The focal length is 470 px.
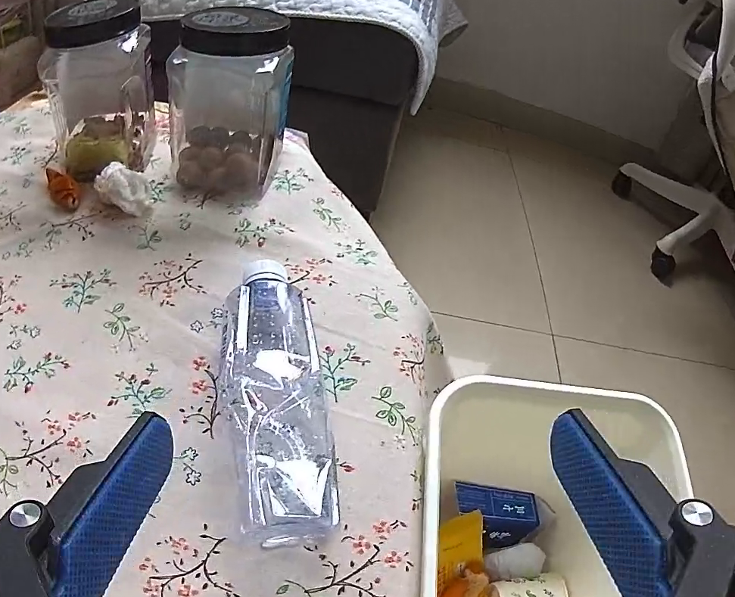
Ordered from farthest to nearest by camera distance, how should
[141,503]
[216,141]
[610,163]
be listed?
1. [610,163]
2. [216,141]
3. [141,503]

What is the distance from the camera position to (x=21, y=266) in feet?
1.03

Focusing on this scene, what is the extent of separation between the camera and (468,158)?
1.06m

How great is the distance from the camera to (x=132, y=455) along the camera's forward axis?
8.9cm

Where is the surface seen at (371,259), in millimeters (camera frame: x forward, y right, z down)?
(401, 3, -34)

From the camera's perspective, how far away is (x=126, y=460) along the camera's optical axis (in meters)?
0.09

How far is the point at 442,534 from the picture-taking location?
396mm

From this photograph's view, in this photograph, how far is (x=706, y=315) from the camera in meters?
0.87

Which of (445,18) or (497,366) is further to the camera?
(445,18)

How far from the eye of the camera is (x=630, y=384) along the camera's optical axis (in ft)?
2.30

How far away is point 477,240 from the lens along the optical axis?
86.5cm

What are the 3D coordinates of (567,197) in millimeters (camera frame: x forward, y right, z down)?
(1048, 487, -243)

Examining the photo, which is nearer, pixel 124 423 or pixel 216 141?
pixel 124 423

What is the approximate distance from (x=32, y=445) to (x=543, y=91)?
4.424ft

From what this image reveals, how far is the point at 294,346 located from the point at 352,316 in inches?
3.28

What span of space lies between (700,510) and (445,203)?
0.90 meters

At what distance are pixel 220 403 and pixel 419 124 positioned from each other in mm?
1024

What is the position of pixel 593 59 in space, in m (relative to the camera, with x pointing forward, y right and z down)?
(1.062, 0.628, -0.658)

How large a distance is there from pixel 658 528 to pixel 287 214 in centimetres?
38.5

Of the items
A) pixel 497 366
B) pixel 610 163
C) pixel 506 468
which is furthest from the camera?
pixel 610 163

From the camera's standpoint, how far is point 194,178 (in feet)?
1.28

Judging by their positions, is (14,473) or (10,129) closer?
(14,473)

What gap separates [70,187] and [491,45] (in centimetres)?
111.1
